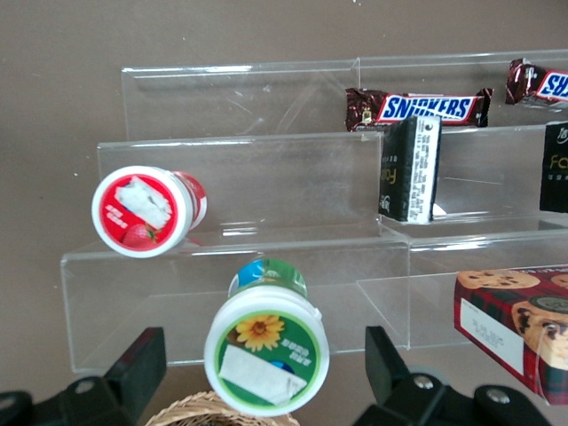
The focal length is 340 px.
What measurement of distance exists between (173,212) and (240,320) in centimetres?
8.6

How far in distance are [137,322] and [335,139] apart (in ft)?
0.68

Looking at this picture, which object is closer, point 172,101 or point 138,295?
point 138,295

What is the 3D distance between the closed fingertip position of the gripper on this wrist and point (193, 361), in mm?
107

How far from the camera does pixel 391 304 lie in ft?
0.78

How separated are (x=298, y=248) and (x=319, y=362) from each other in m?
0.09

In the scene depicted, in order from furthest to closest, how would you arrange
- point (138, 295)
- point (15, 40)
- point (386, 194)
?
point (15, 40), point (386, 194), point (138, 295)

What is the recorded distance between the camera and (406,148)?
0.23m

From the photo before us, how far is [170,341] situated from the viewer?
231mm

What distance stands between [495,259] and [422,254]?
52 millimetres

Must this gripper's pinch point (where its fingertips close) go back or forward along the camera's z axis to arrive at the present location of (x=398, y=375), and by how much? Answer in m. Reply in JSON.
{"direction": "back", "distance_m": 0.052}

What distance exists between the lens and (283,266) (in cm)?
21.4

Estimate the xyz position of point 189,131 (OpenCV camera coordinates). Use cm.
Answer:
(-10.4, -8.6, 36.1)

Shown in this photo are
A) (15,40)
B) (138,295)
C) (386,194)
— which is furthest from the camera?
(15,40)

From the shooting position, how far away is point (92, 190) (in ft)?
1.18

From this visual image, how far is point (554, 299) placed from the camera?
179 mm

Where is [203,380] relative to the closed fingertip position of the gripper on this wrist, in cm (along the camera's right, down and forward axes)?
(-8.6, 13.5, 22.9)

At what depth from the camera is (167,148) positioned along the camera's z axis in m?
0.29

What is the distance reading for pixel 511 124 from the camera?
366 millimetres

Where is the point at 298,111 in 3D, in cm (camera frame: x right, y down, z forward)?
(1.1, -10.9, 36.5)

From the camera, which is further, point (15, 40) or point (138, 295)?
point (15, 40)

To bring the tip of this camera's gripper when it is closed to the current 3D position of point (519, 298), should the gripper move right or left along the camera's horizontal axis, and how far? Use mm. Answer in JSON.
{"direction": "right", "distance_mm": 134}

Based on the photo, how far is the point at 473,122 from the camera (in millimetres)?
330

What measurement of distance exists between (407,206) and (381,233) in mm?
47

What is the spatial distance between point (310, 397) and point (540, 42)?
1.450 ft

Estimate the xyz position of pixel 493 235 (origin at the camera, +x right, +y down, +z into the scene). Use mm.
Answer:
(142, 15, 236)

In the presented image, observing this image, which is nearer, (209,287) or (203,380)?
(209,287)
